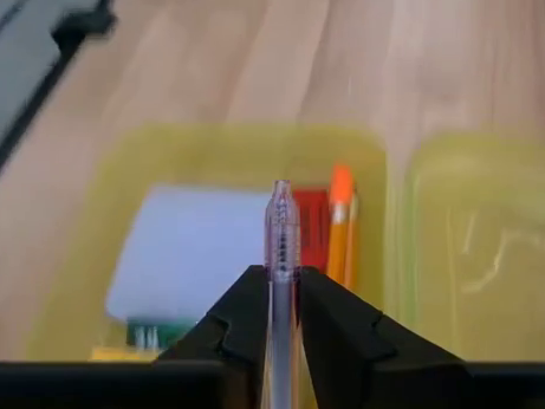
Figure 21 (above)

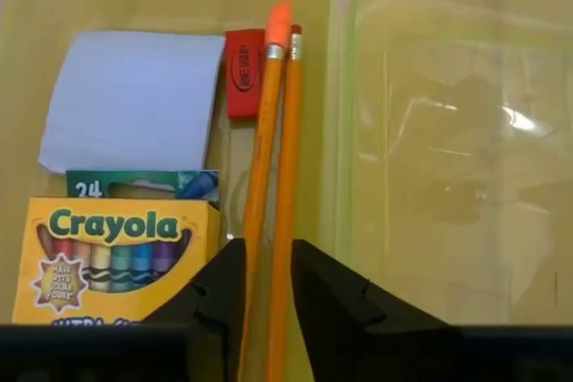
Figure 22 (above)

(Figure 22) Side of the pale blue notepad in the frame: left.
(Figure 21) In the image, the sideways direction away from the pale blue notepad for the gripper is right.
